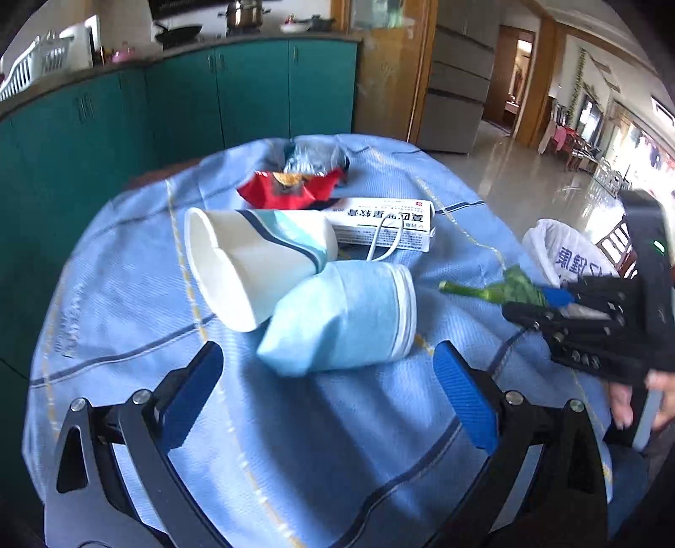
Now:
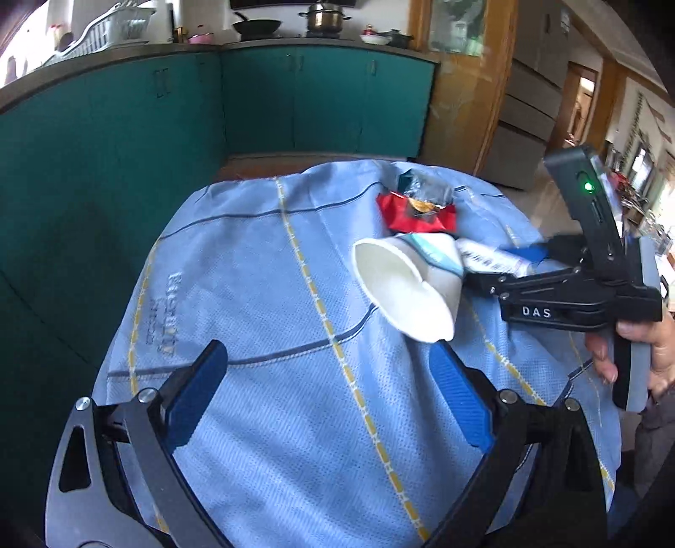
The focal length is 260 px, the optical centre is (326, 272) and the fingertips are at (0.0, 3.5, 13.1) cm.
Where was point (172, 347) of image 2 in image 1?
[73, 351]
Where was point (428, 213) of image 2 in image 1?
[297, 185]
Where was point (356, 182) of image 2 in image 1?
[244, 164]
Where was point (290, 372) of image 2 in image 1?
[161, 359]
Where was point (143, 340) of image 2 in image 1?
[53, 349]
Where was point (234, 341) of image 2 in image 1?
[118, 338]
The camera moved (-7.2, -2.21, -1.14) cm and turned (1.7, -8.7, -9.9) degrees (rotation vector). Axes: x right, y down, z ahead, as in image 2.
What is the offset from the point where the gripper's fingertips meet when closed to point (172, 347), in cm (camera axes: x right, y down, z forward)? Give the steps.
Same point in image 1: (73, 351)
Lens distortion: too large to triangulate
Depth by eye: about 16.5 cm
Right of the camera: about -11.6 cm
Down from the camera: about 5.7 cm
From the fingertips = (right, down, depth) - fingertips = (-11.6, 5.7, 16.5) - (0.0, 3.5, 13.1) = (-11.6, 2.2, 3.4) cm
Between the fingers? no
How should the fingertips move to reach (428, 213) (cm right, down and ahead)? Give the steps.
Same point in image 1: (297, 185)
Lens distortion: too large to triangulate
Depth by eye: about 26.8 cm
Right of the camera: about 11.3 cm
Down from the camera: about -6.6 cm
From the fingertips = (right, down, depth) - fingertips = (11.3, -6.6, 26.8) - (0.0, 3.5, 13.1) = (11.3, -10.1, 13.7) cm
Between the fingers? no
